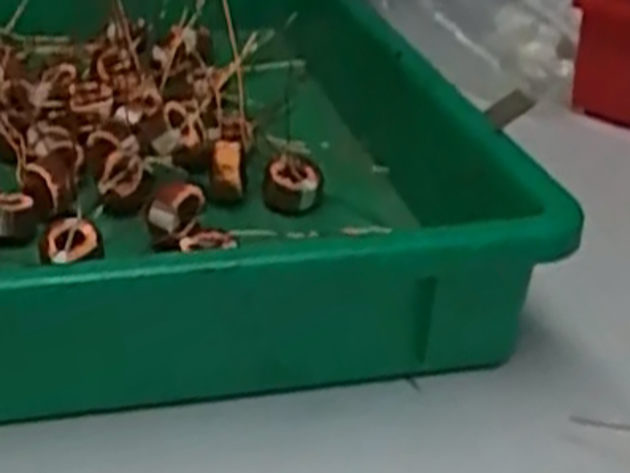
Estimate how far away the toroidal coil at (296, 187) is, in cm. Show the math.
Edges: (291, 152), (291, 215)
Actual span ≈ 2.7 cm
Apparent span = 215 - 152 = 63 px
Focal length ≈ 1080 px
Distance = focal length * actual span / apparent span = 1080 * 2.7 / 63 = 46.3 cm
